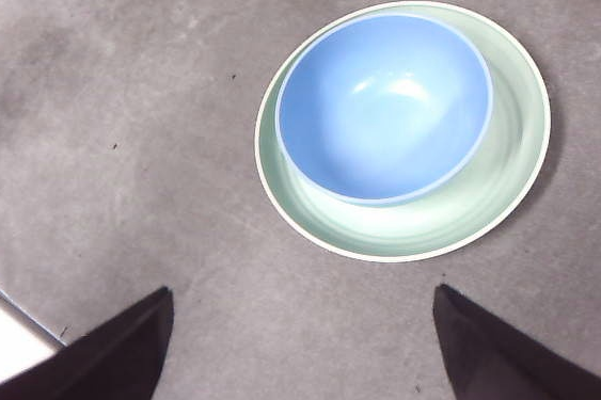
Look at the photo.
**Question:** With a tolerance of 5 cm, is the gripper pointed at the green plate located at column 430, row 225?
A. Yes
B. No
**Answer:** B

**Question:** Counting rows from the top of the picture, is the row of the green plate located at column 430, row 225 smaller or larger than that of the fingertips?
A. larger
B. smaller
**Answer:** B

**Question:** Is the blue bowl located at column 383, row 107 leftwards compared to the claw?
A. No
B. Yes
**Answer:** A

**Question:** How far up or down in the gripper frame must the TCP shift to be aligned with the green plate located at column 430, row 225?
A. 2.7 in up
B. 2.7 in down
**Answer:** B

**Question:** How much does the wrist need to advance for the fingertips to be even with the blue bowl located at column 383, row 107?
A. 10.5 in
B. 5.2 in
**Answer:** A

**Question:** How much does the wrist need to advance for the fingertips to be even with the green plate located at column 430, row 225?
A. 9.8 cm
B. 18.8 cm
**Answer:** B

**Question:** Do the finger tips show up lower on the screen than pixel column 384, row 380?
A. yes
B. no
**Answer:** B

